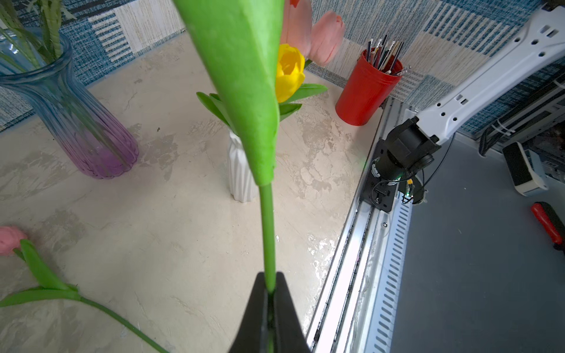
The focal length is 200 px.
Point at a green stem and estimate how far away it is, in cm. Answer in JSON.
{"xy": [265, 191], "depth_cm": 6.8}
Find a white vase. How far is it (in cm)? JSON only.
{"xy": [244, 189], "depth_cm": 36.5}
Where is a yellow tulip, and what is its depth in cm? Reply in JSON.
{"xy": [291, 76], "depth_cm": 14.1}
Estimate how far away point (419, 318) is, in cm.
35.3
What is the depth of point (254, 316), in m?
0.068
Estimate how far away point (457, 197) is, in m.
0.499
